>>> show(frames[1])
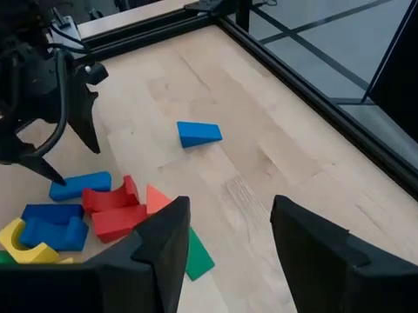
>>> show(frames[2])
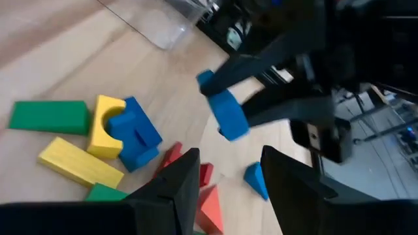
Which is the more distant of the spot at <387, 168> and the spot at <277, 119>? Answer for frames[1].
That's the spot at <277, 119>.
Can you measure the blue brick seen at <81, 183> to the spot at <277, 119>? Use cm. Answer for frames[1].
It comes to 28.8 centimeters.
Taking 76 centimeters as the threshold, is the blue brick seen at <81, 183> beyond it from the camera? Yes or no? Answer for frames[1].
no
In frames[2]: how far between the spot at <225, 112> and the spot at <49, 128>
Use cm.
It comes to 18.2 centimeters.
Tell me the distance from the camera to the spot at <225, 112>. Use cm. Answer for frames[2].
Around 12.6 centimeters.
